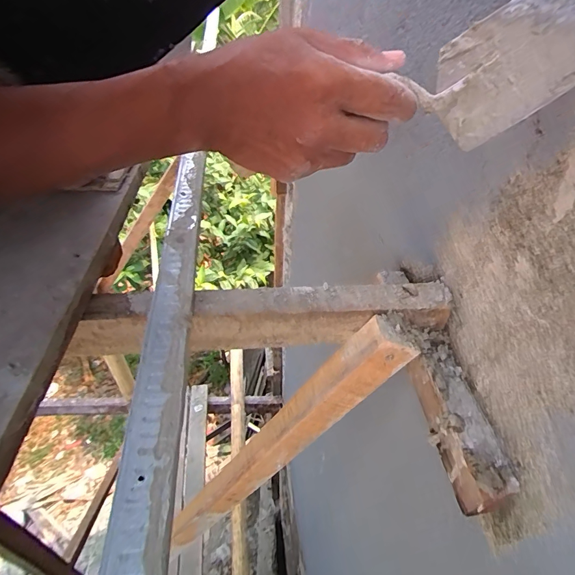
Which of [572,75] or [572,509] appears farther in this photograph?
[572,509]

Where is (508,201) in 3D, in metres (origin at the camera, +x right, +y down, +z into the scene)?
(0.182, -0.071, 0.321)

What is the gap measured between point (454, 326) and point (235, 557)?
179.7 centimetres

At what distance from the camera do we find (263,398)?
2.423 metres

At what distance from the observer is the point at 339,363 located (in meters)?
0.428

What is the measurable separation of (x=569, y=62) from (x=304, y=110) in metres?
0.150

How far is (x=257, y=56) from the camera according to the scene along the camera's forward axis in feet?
0.785

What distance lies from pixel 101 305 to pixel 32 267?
2.97 inches

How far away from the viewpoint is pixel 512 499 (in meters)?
0.342

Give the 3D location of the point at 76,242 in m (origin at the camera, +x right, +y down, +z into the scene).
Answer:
(-0.231, -0.049, 0.426)

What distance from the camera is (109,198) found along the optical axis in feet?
1.631

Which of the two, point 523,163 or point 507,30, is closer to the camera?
point 507,30

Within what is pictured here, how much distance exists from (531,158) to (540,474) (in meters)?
0.245

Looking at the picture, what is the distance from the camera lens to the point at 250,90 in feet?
0.795

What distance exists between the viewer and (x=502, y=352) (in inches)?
13.37

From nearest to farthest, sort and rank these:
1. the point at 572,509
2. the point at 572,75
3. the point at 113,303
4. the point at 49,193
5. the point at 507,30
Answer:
the point at 572,75
the point at 507,30
the point at 572,509
the point at 113,303
the point at 49,193

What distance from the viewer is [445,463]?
383 millimetres

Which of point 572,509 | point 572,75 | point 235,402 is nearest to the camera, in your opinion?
point 572,75

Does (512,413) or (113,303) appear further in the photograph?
(113,303)

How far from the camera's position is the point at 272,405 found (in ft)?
8.021

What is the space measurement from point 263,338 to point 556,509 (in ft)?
0.925

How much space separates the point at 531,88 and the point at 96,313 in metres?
0.394

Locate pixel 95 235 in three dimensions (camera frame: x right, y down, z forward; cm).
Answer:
(-21.6, -5.8, 43.7)
